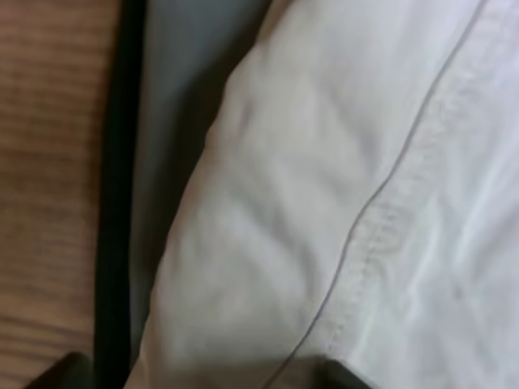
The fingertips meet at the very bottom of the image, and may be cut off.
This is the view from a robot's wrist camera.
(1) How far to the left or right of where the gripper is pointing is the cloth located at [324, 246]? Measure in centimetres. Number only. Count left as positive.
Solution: -2.7
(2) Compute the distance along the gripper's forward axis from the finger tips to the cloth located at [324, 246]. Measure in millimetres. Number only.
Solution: 15
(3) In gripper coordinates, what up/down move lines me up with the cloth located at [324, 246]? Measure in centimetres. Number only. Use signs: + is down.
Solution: -2.4
